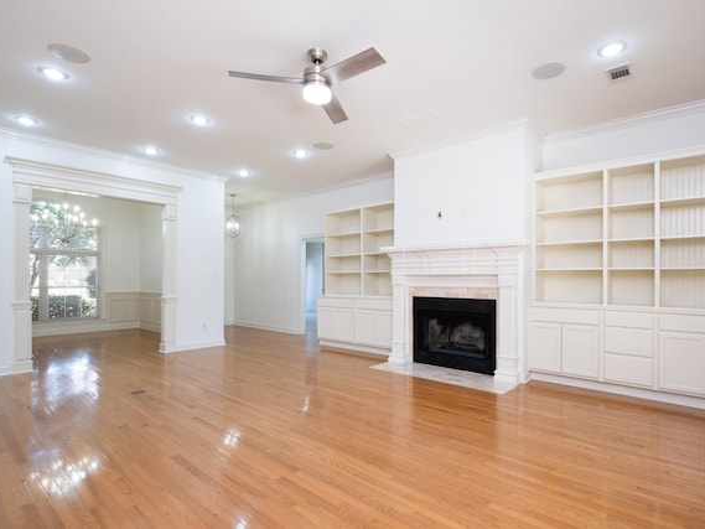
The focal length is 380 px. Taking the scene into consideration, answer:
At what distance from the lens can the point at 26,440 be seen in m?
3.02

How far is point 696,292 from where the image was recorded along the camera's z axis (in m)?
3.83

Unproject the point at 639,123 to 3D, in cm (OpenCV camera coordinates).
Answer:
(323, -158, 415)

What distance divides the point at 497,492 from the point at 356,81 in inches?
133

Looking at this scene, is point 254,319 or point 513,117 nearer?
point 513,117

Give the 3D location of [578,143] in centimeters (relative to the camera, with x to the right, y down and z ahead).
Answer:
(278, -150, 460)

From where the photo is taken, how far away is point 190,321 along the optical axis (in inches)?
263

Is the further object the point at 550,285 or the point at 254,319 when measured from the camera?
the point at 254,319

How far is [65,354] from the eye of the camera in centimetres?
632

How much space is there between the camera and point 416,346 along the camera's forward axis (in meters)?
5.40

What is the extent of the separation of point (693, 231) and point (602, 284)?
992 millimetres

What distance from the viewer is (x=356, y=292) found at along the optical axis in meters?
7.14

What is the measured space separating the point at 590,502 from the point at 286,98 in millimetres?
3991

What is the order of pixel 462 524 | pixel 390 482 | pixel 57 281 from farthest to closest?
1. pixel 57 281
2. pixel 390 482
3. pixel 462 524

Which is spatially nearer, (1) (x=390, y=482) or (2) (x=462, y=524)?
(2) (x=462, y=524)

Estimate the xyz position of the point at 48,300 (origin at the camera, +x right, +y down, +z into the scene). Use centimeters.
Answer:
(-647, 77, 850)

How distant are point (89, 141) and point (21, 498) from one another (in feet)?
15.2

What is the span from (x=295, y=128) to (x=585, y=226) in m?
3.71

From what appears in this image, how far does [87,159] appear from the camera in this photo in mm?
5703

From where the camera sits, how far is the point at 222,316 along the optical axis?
7.12 metres

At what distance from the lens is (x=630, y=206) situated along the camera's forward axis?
403 cm

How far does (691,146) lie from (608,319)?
76.8 inches

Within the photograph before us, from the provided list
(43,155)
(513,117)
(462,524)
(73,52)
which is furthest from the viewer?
(43,155)
